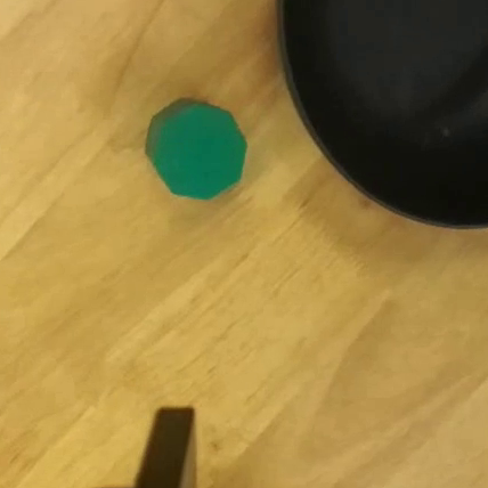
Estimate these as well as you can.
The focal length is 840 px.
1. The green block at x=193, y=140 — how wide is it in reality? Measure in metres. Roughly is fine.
0.04 metres
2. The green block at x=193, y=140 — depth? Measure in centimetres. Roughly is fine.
34 centimetres
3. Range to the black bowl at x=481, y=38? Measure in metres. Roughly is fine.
0.39 metres
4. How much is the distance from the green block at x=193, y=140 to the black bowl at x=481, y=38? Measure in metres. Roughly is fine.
0.15 metres
